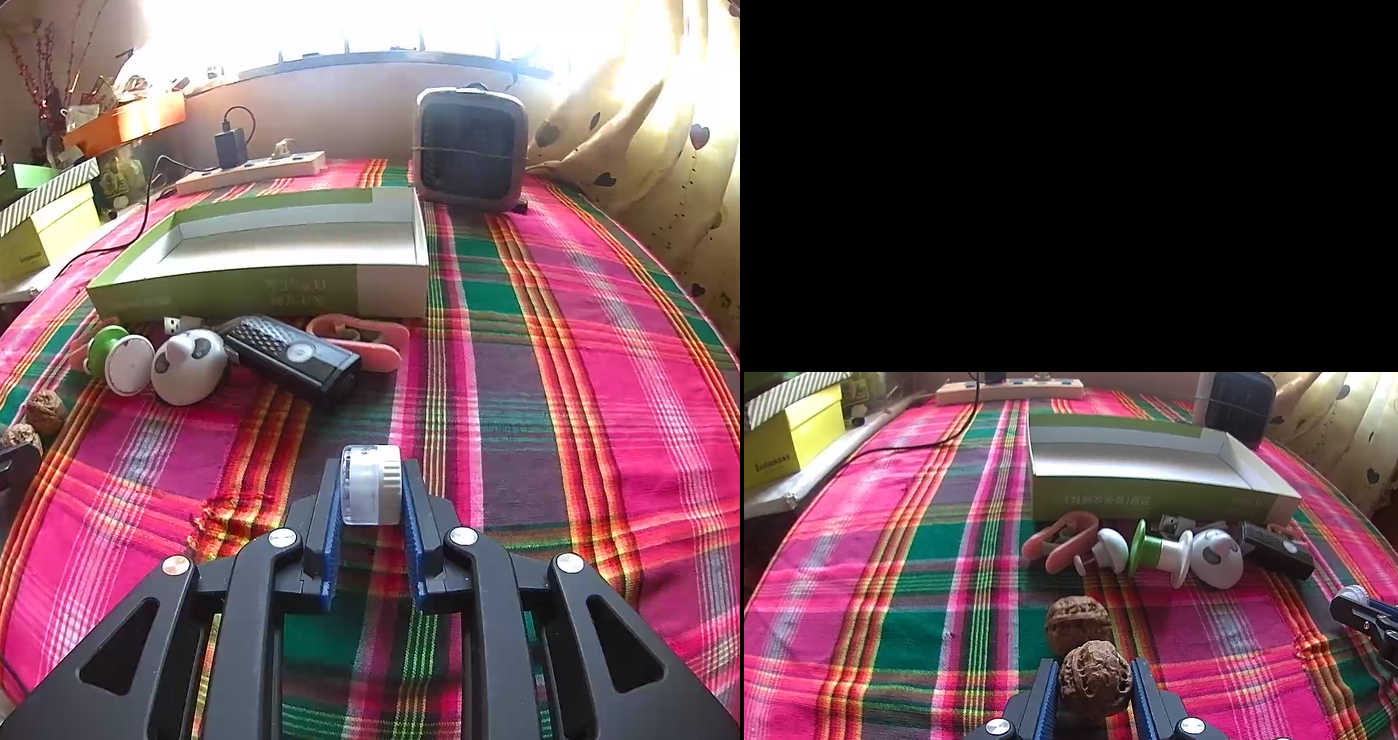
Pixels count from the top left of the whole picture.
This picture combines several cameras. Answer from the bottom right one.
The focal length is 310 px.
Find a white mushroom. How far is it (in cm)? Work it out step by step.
Position in the image: (1110, 547)
Opposite edges: (1091, 547), (1119, 573)
Size in pixels = sqrt((1119 - 1091)^2 + (573 - 547)^2) = 38 px
Actual size: about 2.1 cm
Depth = focal length * actual size / size in pixels = 310 * 2.1 / 38 = 17.1 cm
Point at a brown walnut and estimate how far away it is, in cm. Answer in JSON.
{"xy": [1095, 689], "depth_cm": 10.3}
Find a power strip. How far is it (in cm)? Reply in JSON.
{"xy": [1010, 391], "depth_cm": 42.5}
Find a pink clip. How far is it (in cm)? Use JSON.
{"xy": [1063, 544], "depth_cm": 17.0}
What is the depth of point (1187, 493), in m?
0.206
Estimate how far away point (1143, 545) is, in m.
0.165
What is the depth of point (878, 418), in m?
0.381
